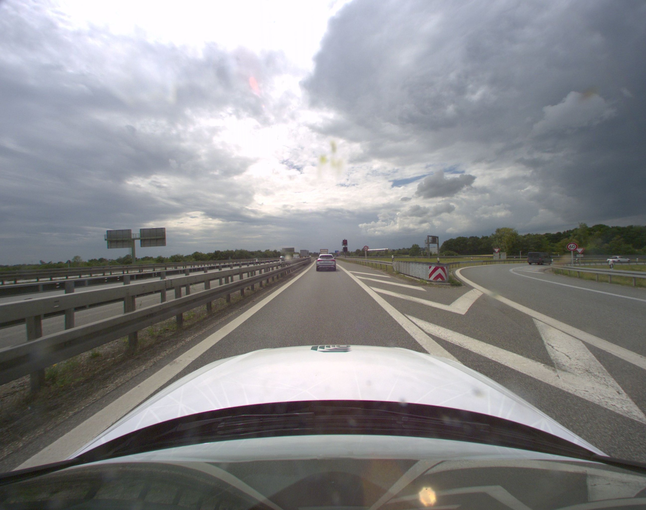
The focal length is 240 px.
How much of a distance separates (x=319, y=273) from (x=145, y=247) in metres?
54.9

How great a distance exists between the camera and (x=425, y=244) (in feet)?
259

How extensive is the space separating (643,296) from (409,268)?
927 centimetres

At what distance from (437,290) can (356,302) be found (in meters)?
4.10

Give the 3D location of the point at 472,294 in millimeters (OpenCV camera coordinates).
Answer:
(5338, 1512, 8917)

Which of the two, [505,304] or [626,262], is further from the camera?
[626,262]

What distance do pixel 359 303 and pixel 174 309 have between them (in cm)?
485

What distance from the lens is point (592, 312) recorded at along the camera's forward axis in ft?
20.7

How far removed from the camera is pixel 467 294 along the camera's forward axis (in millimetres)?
8937

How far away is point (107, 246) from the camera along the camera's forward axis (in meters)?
56.6

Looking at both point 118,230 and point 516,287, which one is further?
point 118,230

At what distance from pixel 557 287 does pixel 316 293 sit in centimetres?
1142

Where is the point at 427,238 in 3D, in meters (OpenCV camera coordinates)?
(32.27, -4.96, 78.38)

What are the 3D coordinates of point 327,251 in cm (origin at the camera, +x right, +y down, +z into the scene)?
(-5, -66, 6695)

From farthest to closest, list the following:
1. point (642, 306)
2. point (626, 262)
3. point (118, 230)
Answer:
point (118, 230) > point (626, 262) > point (642, 306)

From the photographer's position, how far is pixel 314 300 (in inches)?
322

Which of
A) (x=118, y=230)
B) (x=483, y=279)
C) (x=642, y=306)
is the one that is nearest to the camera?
(x=642, y=306)

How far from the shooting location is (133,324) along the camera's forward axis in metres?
3.81

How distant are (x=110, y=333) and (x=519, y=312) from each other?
8.46m

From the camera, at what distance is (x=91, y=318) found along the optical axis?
21.4ft

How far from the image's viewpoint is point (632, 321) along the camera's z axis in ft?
17.8

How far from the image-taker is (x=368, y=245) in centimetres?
3766

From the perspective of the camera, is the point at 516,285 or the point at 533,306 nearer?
the point at 533,306
